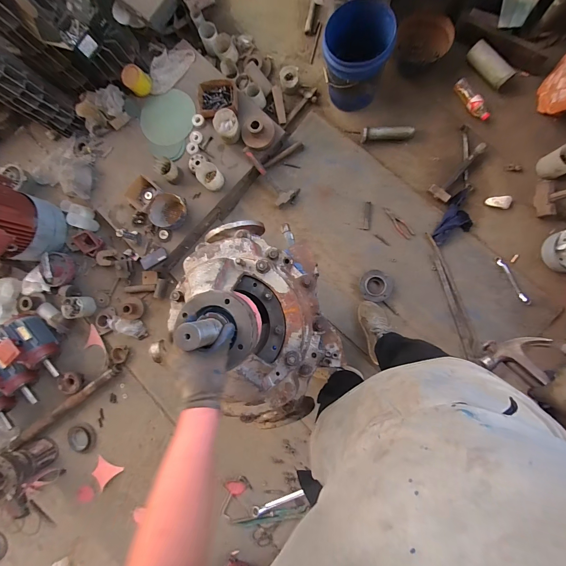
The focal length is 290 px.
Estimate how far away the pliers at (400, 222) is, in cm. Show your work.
Edge pixels: (383, 208), (410, 239)
True span parallel to the image plane: about 19.6 cm
Apparent span = sqrt((410 - 383)^2 + (239 - 208)^2) = 41 px
Distance from the camera = focal length * true span / apparent span = 290 * 19.6 / 41 = 138.6 cm
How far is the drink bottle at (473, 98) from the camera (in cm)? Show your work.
Edge pixels: (459, 79), (486, 120)
True span parallel to the image plane: about 22.8 cm
Apparent span = sqrt((486 - 459)^2 + (120 - 79)^2) = 49 px
Distance from the camera = focal length * true span / apparent span = 290 * 22.8 / 49 = 134.9 cm
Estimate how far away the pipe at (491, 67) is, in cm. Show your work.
Edge pixels: (471, 47), (506, 82)
True span parallel to the image plane: about 22.5 cm
Apparent span = sqrt((506 - 471)^2 + (82 - 47)^2) = 49 px
Distance from the camera = focal length * true span / apparent span = 290 * 22.5 / 49 = 133.2 cm
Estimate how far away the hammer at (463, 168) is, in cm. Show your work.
Edge pixels: (487, 145), (434, 198)
True span parallel to the image plane: about 34.9 cm
Apparent span = sqrt((487 - 434)^2 + (198 - 145)^2) = 75 px
Distance from the camera = focal length * true span / apparent span = 290 * 34.9 / 75 = 134.9 cm
